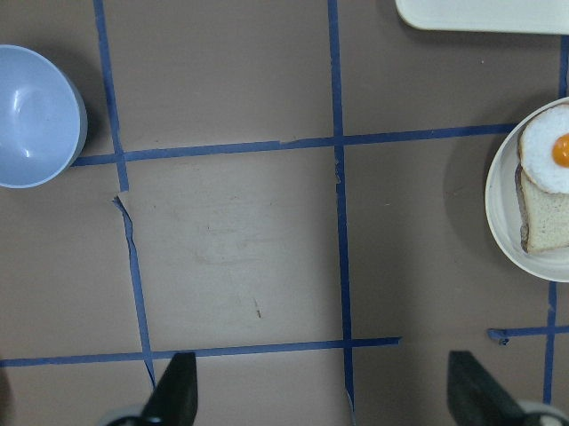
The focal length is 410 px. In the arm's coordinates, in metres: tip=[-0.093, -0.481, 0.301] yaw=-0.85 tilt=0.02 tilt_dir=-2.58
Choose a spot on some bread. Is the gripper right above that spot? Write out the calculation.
Bread: pixel (544, 210)
Going straight down, the gripper lands at: (300, 228)
Error right in the image ≈ 0.261 m
Error up in the image ≈ 0.018 m
Image right, in the arm's axes = (cos(yaw), sin(yaw)) = (cos(-0.85), sin(-0.85)) = (0.660, -0.751)
Image up, in the arm's axes = (-sin(yaw), cos(yaw)) = (0.751, 0.660)
Move = error right × image right + error up × image up = 0.261 × (0.660, -0.751) + 0.018 × (0.751, 0.660) = (0.186, -0.184) m
Target = tip + move = (-0.093, -0.481) + (0.186, -0.184) = (0.093, -0.665) m
Distance to move = √(0.186² + (-0.184)²) = 0.262 m
Lined up (within 0.02 m)? 0.262 ≥ 0.02, so no
